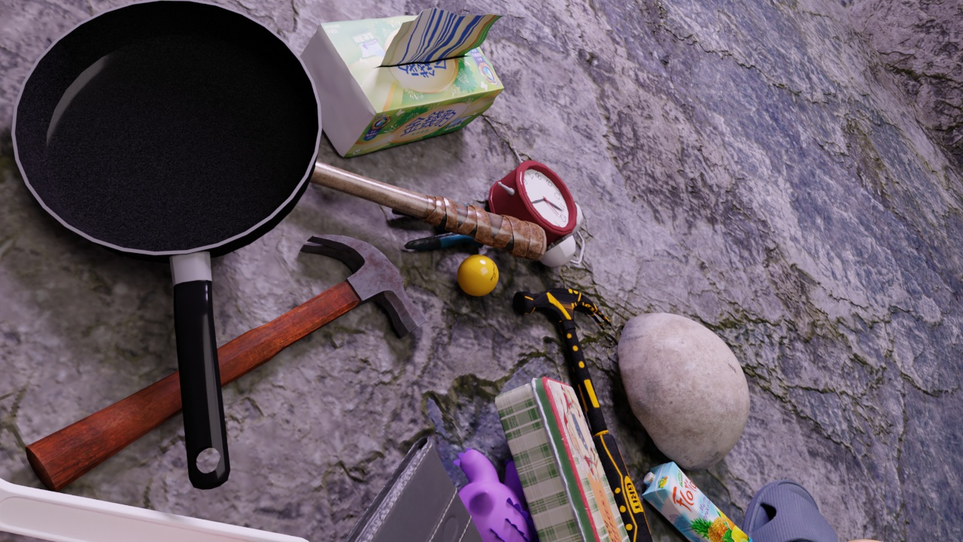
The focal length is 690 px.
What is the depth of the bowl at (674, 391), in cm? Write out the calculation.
Opposite edges: (682, 316), (682, 468)
Physical size: about 16.3 cm
Apparent size = 468 - 316 = 152 px
Distance = focal length * physical size / apparent size = 690 * 16.3 / 152 = 74.0 cm
